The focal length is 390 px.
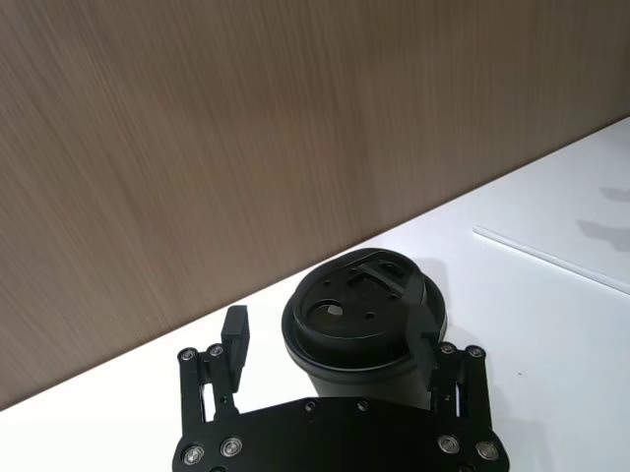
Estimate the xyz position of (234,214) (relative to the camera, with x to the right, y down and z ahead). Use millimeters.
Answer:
(-75, -24, 363)

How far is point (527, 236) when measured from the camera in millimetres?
399

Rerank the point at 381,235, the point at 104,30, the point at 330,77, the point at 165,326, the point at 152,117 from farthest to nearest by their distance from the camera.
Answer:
the point at 381,235 → the point at 165,326 → the point at 330,77 → the point at 152,117 → the point at 104,30

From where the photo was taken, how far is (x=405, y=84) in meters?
0.380

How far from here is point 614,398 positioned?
0.804ft

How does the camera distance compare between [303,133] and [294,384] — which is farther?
[303,133]

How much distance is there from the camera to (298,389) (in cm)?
30.9

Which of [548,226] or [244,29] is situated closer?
[244,29]

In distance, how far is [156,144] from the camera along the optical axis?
0.309 meters

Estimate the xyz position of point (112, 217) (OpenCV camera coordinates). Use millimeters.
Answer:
(-167, -19, 318)

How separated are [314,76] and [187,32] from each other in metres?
0.109

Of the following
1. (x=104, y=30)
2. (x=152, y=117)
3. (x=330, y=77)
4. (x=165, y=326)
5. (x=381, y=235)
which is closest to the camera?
(x=104, y=30)

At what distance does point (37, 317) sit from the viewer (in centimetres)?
32.6

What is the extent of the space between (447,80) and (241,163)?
231 millimetres

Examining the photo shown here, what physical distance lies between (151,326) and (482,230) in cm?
35.8

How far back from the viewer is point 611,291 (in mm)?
317

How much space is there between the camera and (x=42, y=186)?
0.288m

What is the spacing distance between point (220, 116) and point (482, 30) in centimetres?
28.5

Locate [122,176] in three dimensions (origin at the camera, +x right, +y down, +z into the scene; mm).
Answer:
(-154, -51, 309)

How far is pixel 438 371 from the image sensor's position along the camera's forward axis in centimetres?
13.1

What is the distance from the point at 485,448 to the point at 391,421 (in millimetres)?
23

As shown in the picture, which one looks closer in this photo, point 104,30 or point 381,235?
point 104,30

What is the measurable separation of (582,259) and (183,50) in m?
0.387
